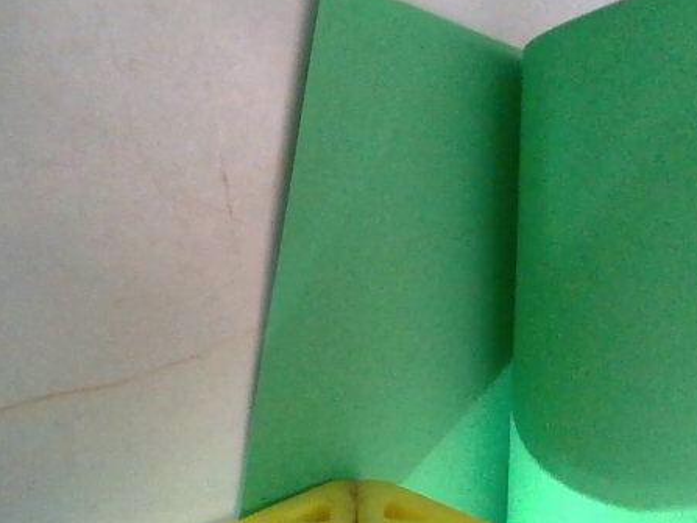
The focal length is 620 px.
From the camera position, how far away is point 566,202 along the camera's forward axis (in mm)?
82

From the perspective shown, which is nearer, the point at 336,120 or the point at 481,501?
the point at 336,120

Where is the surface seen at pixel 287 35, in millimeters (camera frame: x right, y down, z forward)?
(-6, -24, 66)

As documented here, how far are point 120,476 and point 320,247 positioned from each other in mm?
35

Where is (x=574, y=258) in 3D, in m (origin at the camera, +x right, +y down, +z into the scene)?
(0.030, 0.000, 0.082)

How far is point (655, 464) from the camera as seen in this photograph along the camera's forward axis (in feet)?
0.26

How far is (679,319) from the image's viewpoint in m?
0.07

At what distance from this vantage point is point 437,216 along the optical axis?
3.40 inches

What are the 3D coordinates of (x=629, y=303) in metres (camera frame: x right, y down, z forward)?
(0.036, 0.005, 0.077)

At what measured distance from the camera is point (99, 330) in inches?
2.42

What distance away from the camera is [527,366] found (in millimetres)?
93

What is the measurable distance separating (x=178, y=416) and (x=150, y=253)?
0.02 meters

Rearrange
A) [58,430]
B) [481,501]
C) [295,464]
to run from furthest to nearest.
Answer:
1. [481,501]
2. [295,464]
3. [58,430]

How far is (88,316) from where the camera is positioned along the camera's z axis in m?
0.06

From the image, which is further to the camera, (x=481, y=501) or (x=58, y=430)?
(x=481, y=501)

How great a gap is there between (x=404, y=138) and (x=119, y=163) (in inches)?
1.40

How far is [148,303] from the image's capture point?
0.06m

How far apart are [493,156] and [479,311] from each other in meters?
0.02

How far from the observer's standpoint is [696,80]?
0.224ft

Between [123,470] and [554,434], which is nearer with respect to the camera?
[123,470]

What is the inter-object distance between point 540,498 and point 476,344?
1.05 inches

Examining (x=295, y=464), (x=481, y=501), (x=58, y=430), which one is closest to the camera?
(x=58, y=430)

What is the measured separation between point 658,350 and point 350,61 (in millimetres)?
52
